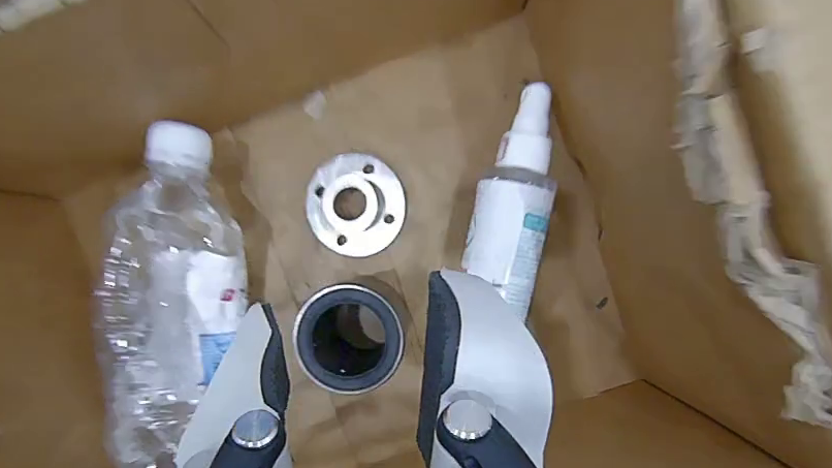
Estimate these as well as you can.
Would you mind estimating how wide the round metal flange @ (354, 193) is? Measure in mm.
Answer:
57 mm.
